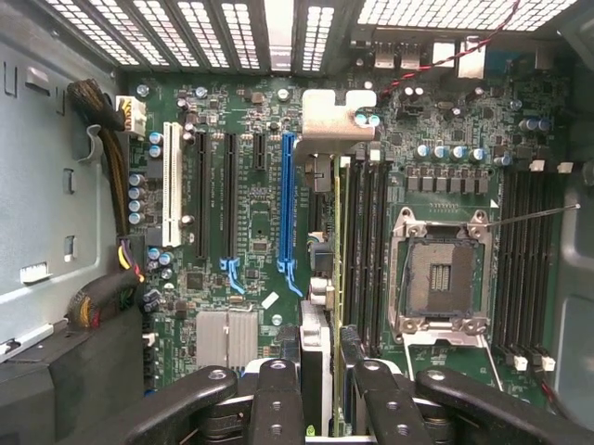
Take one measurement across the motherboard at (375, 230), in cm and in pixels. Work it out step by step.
Physical span ≈ 32.0 cm
Edge pixels: (132, 230), (558, 230)
Span in the image = 558 - 132 = 426 px
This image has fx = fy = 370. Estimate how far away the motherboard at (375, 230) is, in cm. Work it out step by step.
Depth = focal length × physical span / span in the image = 370 × 32.0 / 426 = 27.8 cm
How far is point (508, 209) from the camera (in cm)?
26.9
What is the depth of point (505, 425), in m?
0.083
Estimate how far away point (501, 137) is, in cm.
26.8
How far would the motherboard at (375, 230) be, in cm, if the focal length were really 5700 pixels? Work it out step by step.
Depth = focal length × physical span / span in the image = 5700 × 32.0 / 426 = 428.2 cm
